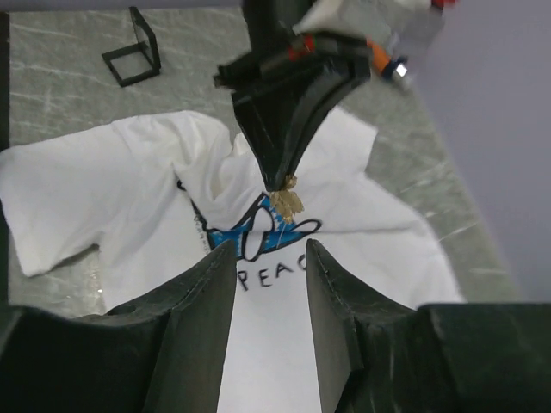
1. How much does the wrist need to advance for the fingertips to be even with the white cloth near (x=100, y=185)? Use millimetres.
About 243 mm
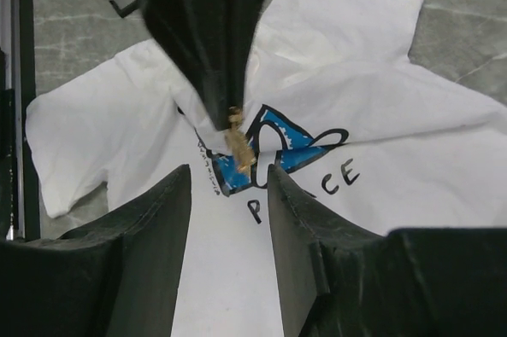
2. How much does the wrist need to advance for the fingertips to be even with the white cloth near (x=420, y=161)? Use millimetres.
About 136 mm
